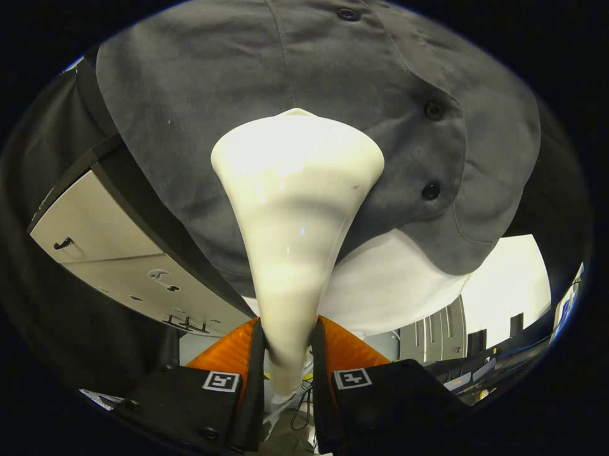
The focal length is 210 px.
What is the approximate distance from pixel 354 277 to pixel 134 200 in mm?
258

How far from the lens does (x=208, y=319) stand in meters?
0.543

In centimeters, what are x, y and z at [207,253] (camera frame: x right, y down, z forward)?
(-9.5, 2.8, 18.7)

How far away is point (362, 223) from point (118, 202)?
236mm

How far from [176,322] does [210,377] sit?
0.791 metres

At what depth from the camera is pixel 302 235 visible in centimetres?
11.7

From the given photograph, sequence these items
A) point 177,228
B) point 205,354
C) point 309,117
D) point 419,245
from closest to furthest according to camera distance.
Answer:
point 205,354, point 309,117, point 419,245, point 177,228

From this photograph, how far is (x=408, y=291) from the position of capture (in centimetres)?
22.8

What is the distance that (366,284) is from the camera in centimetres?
22.9

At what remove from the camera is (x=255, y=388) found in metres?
0.058

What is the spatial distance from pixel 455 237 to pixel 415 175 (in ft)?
0.306

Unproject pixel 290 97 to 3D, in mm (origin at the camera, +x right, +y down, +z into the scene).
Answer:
(-6, -90, 102)

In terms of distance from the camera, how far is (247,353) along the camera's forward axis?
88 millimetres

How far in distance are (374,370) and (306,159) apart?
0.407 ft

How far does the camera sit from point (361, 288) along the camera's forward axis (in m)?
0.235

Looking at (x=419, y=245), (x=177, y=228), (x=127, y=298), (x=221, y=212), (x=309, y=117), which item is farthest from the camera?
(x=127, y=298)

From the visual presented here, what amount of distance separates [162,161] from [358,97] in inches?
5.40

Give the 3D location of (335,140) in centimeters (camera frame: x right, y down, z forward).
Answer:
(1.9, -5.9, 11.1)

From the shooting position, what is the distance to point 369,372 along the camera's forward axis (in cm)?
6.2

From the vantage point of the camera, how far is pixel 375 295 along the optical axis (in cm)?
24.1

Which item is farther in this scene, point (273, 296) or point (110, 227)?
point (110, 227)

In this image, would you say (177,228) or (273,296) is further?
(177,228)

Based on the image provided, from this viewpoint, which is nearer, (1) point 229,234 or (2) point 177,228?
(1) point 229,234
